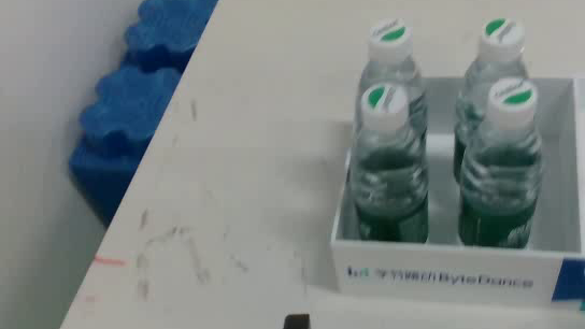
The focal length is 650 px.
* **the bottle near <502, 158> width across:** 2.1 inches
